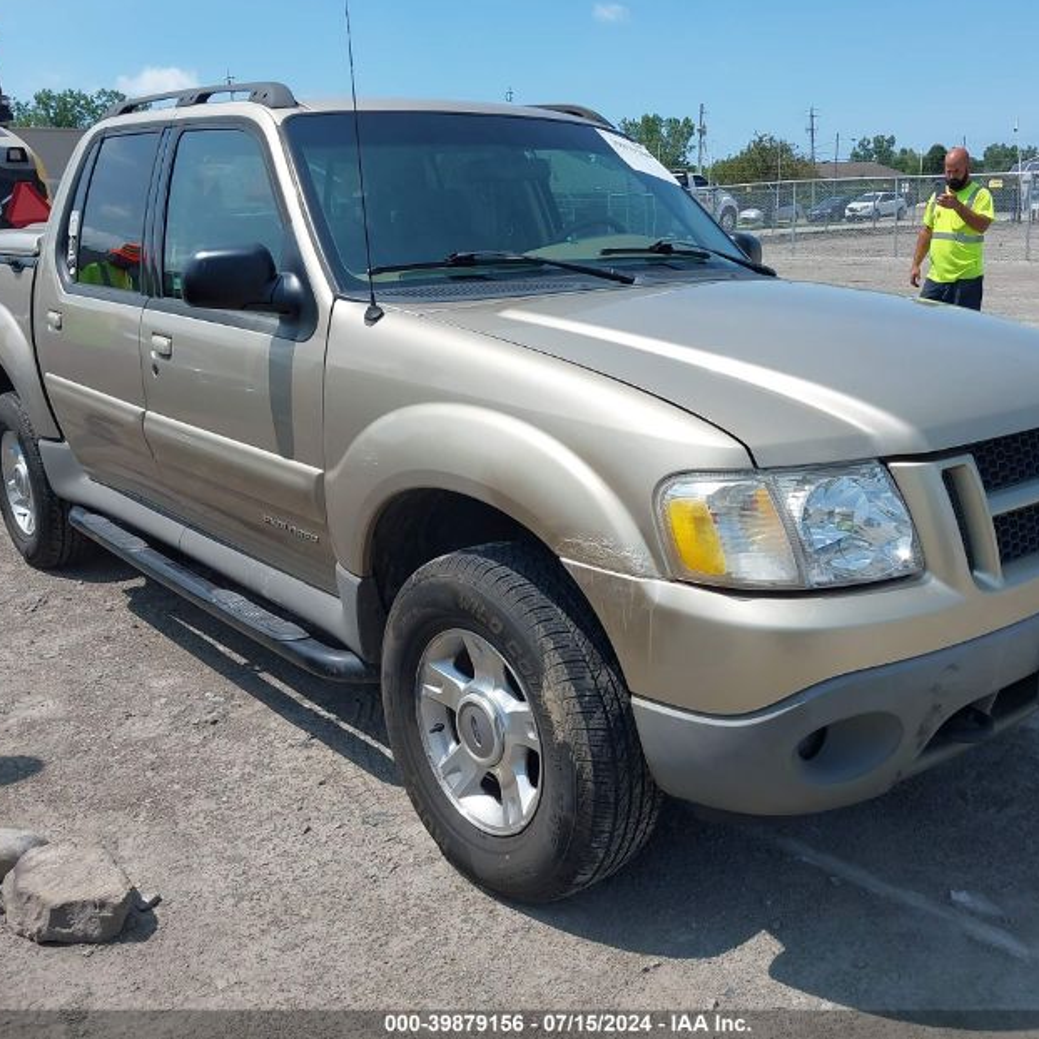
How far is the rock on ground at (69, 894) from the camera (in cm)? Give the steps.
Edges: (2, 895), (138, 895)
Physical size ~ 34.1 cm
Apparent size = 138 - 2 = 136 px
Focal length ~ 1200 px
Depth = focal length * physical size / apparent size = 1200 * 34.1 / 136 = 300.9 cm
